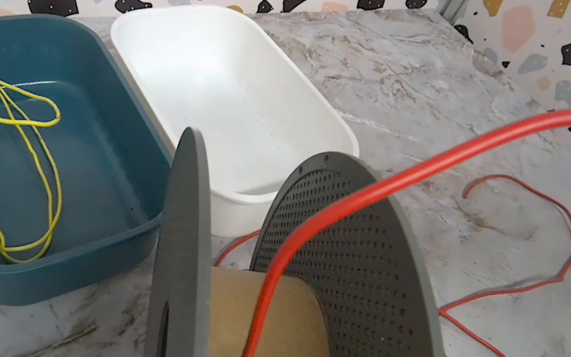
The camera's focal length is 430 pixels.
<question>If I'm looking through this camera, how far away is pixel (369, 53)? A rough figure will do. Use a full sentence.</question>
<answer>The distance from the camera to pixel (369, 53) is 66 cm.</answer>
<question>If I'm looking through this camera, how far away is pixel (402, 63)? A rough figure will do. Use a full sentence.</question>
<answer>The distance from the camera to pixel (402, 63) is 68 cm.</answer>
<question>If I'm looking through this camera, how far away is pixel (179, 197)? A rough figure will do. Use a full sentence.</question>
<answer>The distance from the camera to pixel (179, 197) is 16 cm.</answer>
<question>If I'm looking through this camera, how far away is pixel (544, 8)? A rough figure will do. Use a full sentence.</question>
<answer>The distance from the camera to pixel (544, 8) is 78 cm.</answer>
